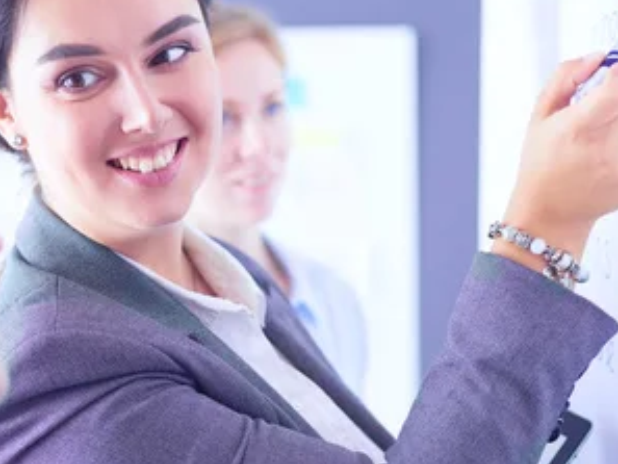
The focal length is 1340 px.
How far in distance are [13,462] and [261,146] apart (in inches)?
48.0

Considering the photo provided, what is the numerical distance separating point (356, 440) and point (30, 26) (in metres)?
0.44

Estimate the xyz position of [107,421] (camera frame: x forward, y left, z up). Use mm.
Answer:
(931, 142, -133)

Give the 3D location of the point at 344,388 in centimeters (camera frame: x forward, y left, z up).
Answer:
(123, -3, -14)

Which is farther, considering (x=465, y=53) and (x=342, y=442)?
(x=465, y=53)

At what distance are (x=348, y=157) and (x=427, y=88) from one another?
0.23 metres

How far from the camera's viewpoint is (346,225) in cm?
308

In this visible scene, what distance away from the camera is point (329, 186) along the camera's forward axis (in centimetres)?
307

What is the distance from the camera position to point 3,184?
309 centimetres

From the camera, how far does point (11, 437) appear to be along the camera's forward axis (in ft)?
3.18

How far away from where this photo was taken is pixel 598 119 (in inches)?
37.2

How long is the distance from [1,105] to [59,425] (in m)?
0.32

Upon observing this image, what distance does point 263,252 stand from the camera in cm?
218

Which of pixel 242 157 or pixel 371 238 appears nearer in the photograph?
pixel 242 157

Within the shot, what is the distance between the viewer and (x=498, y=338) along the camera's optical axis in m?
0.91

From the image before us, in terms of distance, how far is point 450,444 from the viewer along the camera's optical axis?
0.90 meters

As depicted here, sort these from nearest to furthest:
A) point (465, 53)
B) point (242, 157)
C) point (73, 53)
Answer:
1. point (73, 53)
2. point (242, 157)
3. point (465, 53)

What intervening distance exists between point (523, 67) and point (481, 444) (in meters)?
0.73

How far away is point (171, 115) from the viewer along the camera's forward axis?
111 cm

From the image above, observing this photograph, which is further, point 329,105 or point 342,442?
point 329,105

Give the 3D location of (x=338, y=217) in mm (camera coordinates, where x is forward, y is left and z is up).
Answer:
(3075, -67, 33)

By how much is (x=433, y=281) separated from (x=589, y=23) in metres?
1.85

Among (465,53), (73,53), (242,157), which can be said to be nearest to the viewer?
(73,53)
